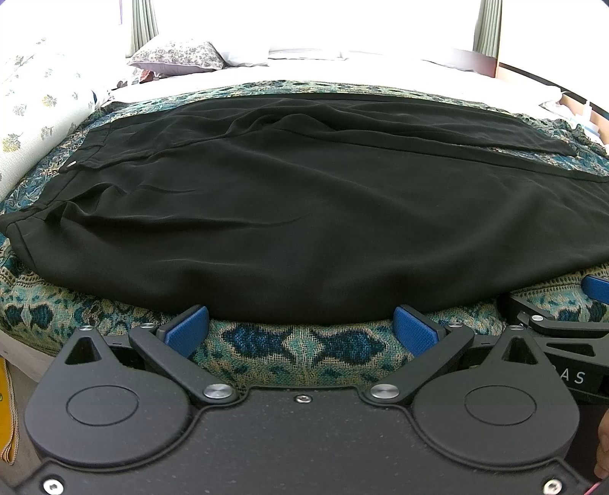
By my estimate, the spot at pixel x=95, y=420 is 3.9 centimeters from the camera.
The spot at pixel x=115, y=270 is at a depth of 15.9 centimeters.
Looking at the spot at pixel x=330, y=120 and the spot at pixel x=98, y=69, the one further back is the spot at pixel x=98, y=69.
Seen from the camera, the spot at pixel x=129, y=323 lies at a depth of 13.8 centimeters.
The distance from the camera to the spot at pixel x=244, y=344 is 13.5 centimeters.
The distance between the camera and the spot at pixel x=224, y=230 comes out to 19.3 centimeters.
